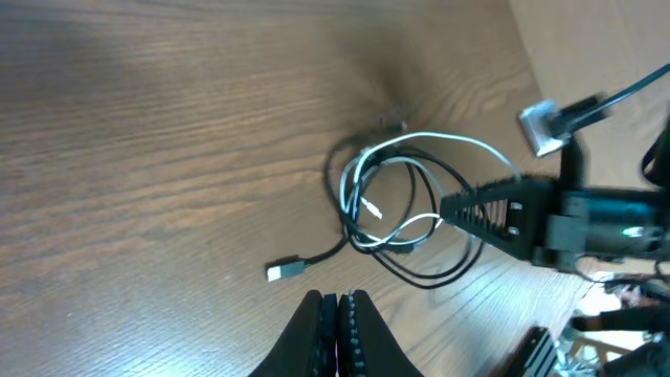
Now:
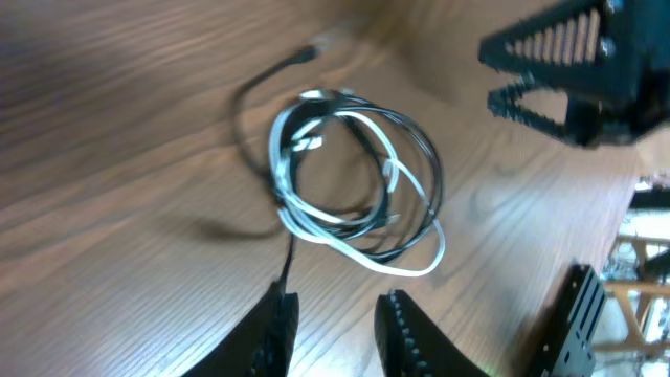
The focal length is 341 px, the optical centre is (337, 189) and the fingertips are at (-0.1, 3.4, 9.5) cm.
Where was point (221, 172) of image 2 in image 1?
[311, 187]
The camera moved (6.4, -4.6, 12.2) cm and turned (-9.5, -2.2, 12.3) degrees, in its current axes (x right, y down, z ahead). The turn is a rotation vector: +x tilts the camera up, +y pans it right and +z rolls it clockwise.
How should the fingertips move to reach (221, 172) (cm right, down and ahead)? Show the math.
Same point in image 1: (311, 187)
Lens distortion: small
Corrected for the turn = (311, 187) rotated by (9.5, 2.2, -12.3) degrees = (318, 135)
Parallax in x = 318 - 221 = 97 px
Pixels from centre = 318 - 337 = -19 px
Depth = (focal length · move right - pixels from centre · move ahead) / parallax = (341 · 6.4 - (-19) · 12.2) / 97 = (2182.4 - (-231.8)) / 97 = 2414.2 / 97 = 24.9 cm
Right of the camera = (x - centre x) · depth / focal length = (221 - 337) · 24.9 / 341 = -8.5 cm
Down from the camera = (y - centre y) · depth / focal length = (172 - 189) · 24.9 / 341 = -1.2 cm
Offset = (right, down, depth) - fingertips = (-8.5, -1.2, 24.9) - (-0.1, 3.4, 9.5) = (-8.4, -4.6, 15.4) cm
Between the fingers? no
